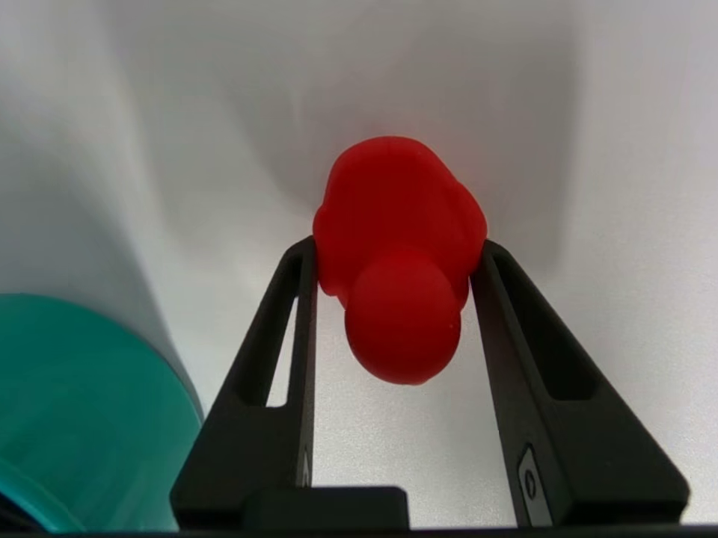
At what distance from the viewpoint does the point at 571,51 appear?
119mm

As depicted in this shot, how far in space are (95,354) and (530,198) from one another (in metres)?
0.128

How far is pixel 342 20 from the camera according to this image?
120 millimetres

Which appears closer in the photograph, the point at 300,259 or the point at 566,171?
the point at 300,259

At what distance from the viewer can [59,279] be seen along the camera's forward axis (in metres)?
0.149

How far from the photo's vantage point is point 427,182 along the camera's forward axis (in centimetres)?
10.1

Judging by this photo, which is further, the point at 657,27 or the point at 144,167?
the point at 144,167

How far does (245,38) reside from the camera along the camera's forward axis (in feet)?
0.404

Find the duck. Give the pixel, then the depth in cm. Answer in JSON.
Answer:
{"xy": [400, 240], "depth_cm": 10.1}

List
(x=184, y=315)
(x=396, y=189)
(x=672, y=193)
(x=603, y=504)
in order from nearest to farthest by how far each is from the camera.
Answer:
(x=603, y=504), (x=396, y=189), (x=672, y=193), (x=184, y=315)

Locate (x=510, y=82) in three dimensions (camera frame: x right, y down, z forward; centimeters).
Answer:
(3.8, -4.7, 12.2)

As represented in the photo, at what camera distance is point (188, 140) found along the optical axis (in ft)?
0.435

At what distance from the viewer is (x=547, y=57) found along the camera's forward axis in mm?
120

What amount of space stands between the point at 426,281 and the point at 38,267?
0.125 meters

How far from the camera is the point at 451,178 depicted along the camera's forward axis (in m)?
0.105

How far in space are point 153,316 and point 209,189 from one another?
1.80 inches

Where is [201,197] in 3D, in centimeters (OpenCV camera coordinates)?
(-4.5, -2.0, 13.8)

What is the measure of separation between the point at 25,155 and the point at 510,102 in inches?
5.31
